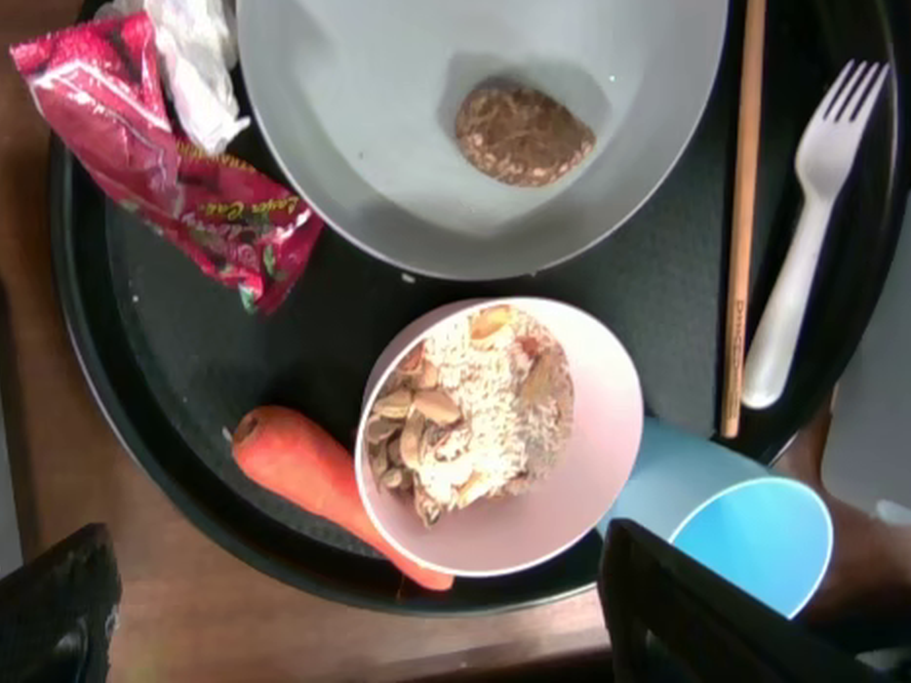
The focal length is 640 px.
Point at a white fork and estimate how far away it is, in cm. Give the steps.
Pixel: (837, 125)
Edge pixels: (745, 405), (859, 62)
Apparent span = √((859 - 745)² + (405 - 62)²) = 361 px
Actual span ≈ 16.1 cm
Depth = focal length · actual span / apparent span = 640 · 16.1 / 361 = 28.5 cm
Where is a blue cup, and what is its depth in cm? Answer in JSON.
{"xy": [738, 516], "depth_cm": 28.0}
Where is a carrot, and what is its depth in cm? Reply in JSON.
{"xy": [287, 455], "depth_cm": 24.8}
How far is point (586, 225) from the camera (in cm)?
26.4
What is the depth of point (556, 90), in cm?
25.8
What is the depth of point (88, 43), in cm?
18.7
